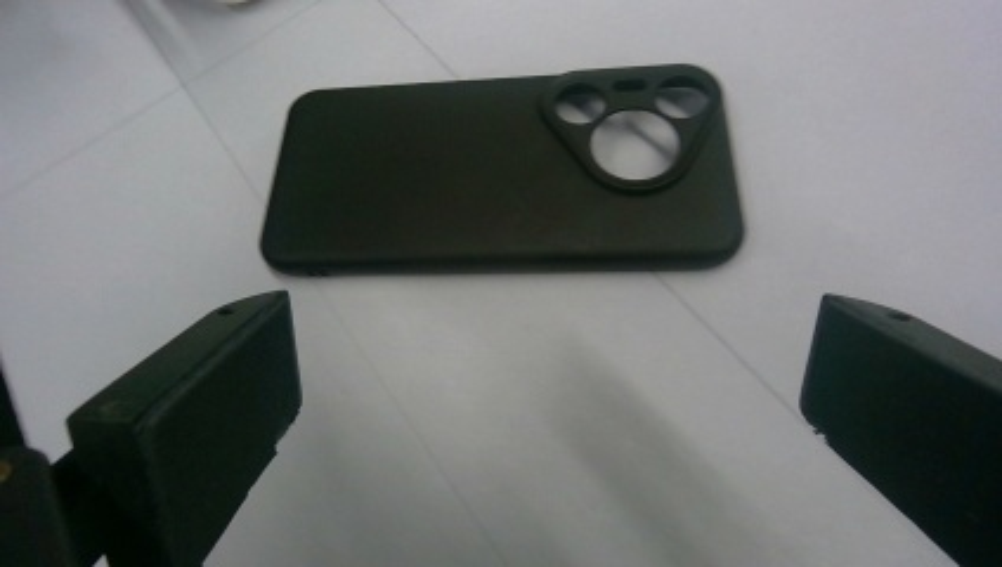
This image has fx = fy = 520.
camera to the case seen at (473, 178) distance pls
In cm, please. 17.9
